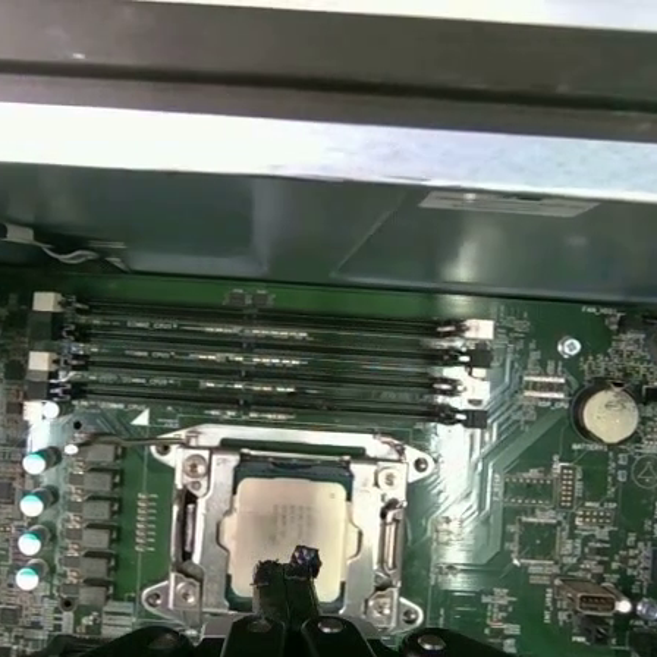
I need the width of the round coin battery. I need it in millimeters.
24
